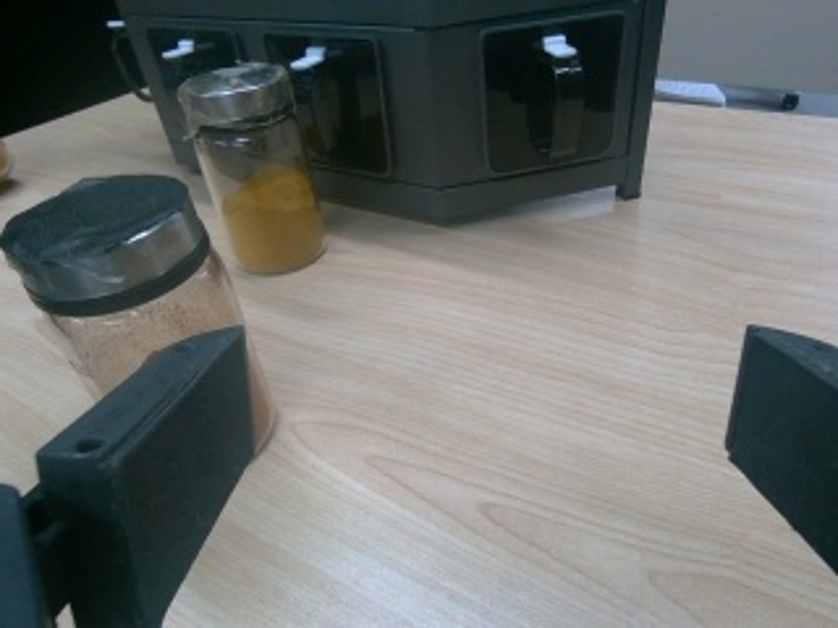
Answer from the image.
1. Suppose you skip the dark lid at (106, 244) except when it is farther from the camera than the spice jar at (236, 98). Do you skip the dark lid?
yes
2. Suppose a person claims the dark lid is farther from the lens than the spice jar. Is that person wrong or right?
wrong
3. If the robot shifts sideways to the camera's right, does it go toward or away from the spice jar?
away from
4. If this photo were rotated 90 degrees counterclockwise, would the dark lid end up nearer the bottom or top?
bottom
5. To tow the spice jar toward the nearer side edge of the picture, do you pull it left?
yes
